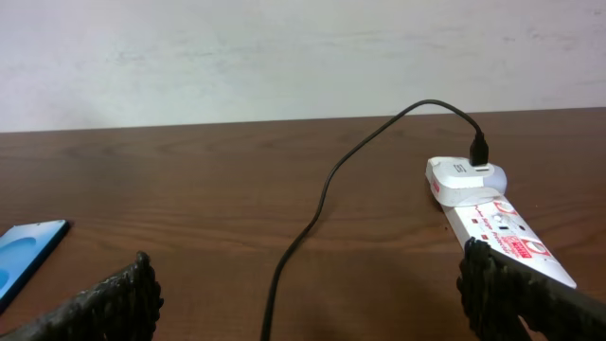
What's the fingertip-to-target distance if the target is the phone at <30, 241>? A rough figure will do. About 42 centimetres.
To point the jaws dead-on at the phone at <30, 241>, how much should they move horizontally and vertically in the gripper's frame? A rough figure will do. Left: 32 centimetres / down: 16 centimetres.
